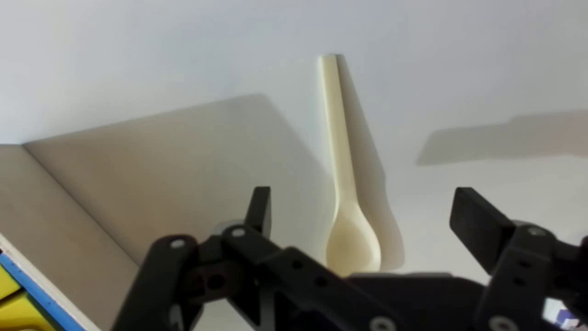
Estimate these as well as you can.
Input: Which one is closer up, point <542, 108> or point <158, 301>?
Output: point <158, 301>
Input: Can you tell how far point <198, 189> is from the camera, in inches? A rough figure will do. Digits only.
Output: 8
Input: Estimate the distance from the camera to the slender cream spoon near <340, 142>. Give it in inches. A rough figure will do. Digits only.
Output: 8
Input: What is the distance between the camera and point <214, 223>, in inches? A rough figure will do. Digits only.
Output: 8
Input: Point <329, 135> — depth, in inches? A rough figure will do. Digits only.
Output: 8
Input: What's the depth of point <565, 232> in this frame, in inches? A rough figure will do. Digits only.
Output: 10
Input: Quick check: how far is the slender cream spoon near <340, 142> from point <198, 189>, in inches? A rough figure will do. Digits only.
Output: 4
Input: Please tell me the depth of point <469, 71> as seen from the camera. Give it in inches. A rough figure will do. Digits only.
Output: 9
